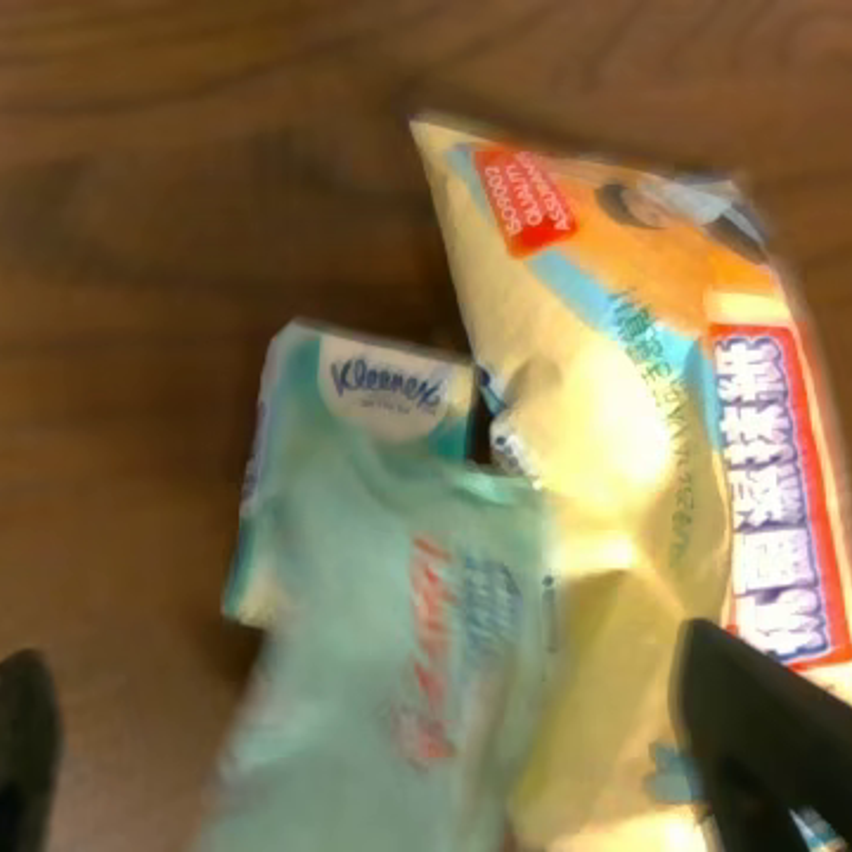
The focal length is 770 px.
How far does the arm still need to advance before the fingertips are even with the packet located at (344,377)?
Estimated 0.113 metres.
